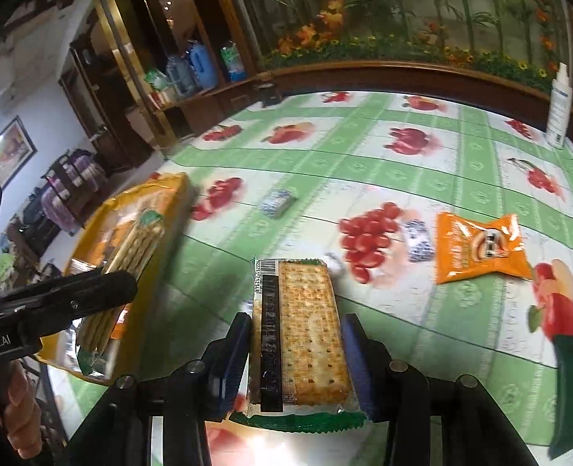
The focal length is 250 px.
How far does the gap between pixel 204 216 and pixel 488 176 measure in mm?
358

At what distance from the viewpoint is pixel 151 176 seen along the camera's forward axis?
1.453 feet

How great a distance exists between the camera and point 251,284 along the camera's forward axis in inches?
8.20

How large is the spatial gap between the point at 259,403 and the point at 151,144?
14.318 feet

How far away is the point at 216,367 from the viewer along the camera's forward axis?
0.245 feet

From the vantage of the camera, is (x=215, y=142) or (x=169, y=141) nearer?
(x=215, y=142)

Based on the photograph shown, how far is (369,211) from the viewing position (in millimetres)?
230

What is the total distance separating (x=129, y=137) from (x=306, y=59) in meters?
3.256

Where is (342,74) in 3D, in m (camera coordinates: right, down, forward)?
(0.261, -0.785, 1.018)

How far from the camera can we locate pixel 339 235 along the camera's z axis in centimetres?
21.8

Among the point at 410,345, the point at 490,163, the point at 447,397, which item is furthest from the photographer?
the point at 490,163

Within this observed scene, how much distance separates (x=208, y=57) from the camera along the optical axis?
1287 mm

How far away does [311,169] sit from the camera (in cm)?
30.6

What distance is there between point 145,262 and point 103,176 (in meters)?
3.625

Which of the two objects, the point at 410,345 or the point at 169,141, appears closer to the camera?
the point at 410,345

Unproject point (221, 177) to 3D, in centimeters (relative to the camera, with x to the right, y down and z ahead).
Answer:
(-9.9, -8.5, 36.3)

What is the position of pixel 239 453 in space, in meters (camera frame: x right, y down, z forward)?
(-0.033, 0.141, 0.112)

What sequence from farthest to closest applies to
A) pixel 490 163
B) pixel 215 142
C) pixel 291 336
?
1. pixel 215 142
2. pixel 490 163
3. pixel 291 336

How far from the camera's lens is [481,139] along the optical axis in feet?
0.905

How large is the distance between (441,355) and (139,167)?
4039mm

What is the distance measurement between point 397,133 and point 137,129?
420.0 centimetres

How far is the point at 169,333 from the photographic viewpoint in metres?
0.193

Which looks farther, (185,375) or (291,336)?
(291,336)
